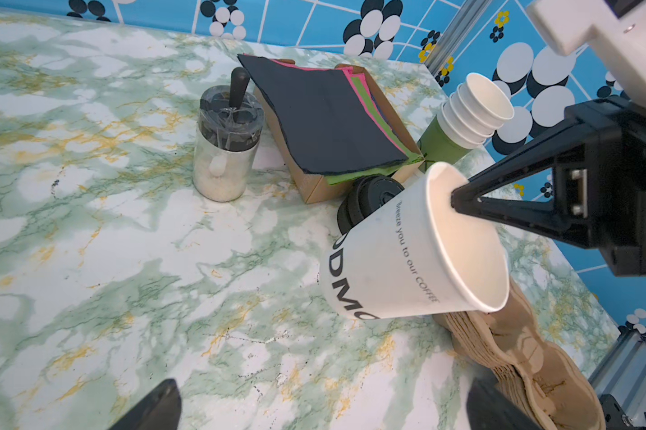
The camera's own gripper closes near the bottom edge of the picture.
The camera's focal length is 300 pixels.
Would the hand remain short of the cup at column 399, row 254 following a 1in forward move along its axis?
yes
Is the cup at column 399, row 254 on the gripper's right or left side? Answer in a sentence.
To grasp the cup at column 399, row 254, the jaws have to slide right.
